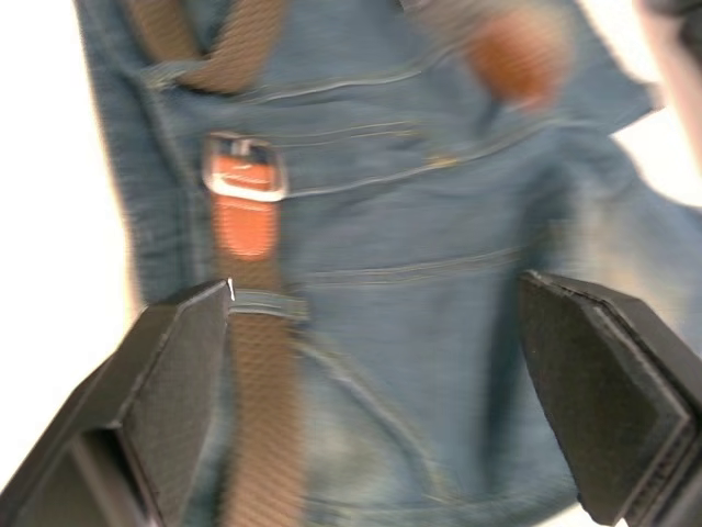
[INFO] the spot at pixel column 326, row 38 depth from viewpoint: 0.300 metres
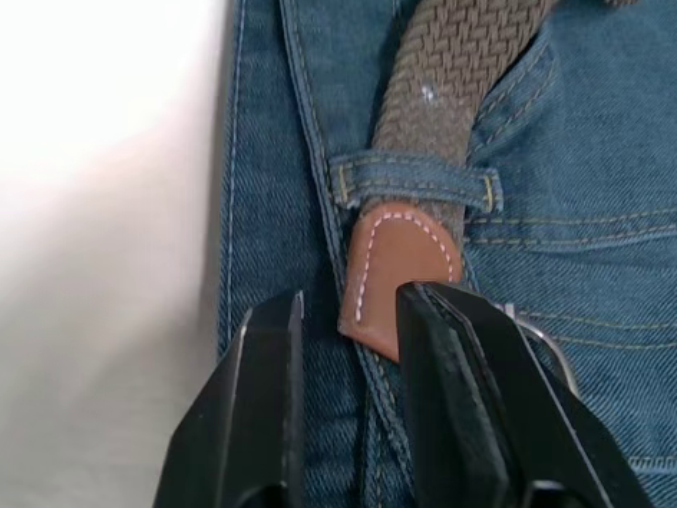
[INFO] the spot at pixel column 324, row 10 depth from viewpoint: 0.159 metres
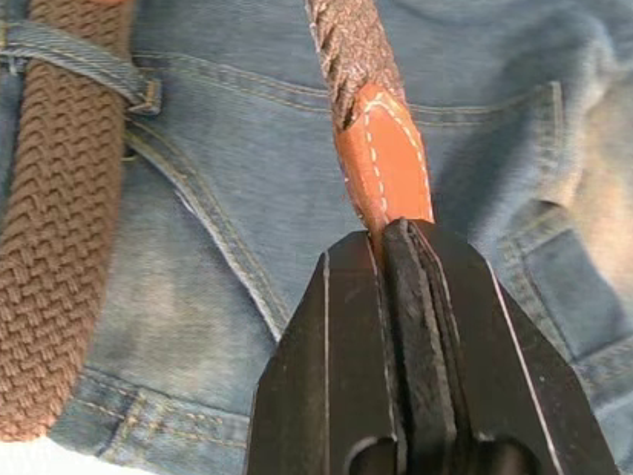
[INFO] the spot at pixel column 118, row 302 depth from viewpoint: 0.194 metres
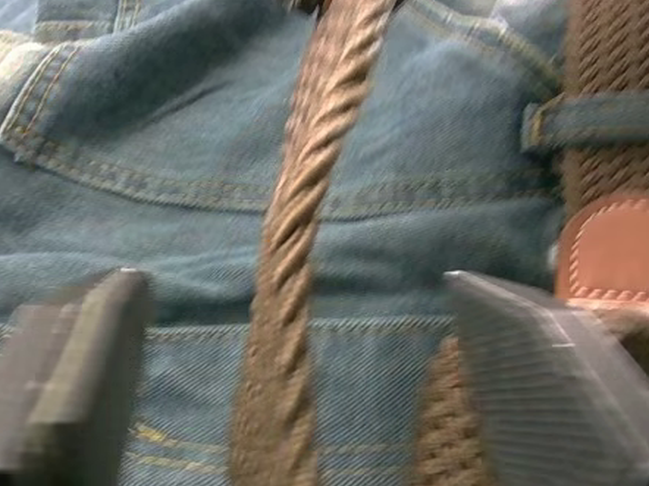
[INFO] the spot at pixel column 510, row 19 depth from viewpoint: 0.191 metres
